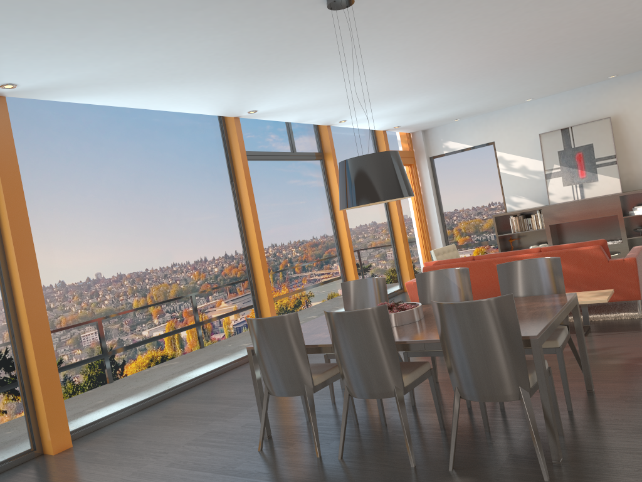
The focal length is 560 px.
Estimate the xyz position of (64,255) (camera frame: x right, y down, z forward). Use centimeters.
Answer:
(-246, 19, 533)

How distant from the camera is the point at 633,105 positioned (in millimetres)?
9580

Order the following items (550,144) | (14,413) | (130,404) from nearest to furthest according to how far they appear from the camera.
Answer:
(14,413), (130,404), (550,144)

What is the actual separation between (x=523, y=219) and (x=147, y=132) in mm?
7027

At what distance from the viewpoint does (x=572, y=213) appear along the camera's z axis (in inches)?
381

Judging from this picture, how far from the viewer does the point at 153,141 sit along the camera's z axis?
252 inches

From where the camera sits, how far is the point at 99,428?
5.32 m

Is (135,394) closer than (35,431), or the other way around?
(35,431)

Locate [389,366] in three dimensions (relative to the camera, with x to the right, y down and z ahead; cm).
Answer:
(42, 80, 341)

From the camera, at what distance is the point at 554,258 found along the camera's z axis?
413cm

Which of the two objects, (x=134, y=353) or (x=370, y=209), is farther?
(x=370, y=209)

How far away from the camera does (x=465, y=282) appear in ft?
14.9

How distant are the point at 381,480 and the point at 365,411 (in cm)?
122

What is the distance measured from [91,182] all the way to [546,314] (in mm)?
4479

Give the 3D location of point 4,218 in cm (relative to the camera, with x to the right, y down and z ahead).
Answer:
(-274, -15, 480)

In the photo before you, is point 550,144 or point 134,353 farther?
point 550,144

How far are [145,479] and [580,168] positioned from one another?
8.90 meters

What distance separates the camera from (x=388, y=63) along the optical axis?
6099 millimetres

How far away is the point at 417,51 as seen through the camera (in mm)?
5855

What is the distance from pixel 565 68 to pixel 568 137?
222 cm

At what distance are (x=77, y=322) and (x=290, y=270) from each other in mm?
3370

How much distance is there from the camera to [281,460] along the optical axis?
3.76m

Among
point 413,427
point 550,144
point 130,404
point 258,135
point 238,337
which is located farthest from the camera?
point 550,144
